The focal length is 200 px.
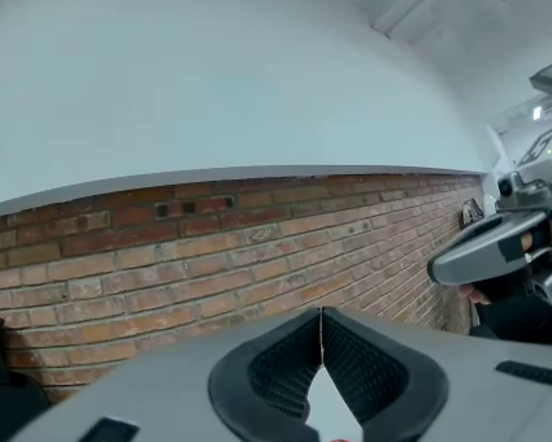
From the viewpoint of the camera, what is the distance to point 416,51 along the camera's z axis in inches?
57.29

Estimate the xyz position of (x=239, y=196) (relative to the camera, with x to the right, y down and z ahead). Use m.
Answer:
(-0.114, -0.074, 0.615)

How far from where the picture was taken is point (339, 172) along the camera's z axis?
693 millimetres

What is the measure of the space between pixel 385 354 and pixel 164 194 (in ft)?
2.014

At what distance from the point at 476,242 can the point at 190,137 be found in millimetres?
550

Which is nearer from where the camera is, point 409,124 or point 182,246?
point 182,246

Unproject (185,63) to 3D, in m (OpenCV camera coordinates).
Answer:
(-0.292, -0.457, 0.478)

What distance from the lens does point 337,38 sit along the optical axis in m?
0.812

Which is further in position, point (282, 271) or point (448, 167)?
point (448, 167)

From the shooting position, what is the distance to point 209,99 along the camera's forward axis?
0.488m

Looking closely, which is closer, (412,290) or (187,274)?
(187,274)

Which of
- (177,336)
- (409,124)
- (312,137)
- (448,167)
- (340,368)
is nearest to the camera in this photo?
(340,368)

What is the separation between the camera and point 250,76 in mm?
549

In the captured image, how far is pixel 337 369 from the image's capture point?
8.7 centimetres

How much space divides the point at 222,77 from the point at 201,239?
18.89 inches

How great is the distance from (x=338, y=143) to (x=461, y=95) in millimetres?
3044

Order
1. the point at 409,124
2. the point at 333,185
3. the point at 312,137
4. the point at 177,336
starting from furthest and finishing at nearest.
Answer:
the point at 409,124
the point at 333,185
the point at 312,137
the point at 177,336

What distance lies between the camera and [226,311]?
53.4cm

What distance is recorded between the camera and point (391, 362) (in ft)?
0.186

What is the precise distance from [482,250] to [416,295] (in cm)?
96.9

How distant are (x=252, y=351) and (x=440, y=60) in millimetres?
3543

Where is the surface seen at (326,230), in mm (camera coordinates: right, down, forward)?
(183, 36, 695)

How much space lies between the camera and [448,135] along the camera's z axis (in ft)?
3.694
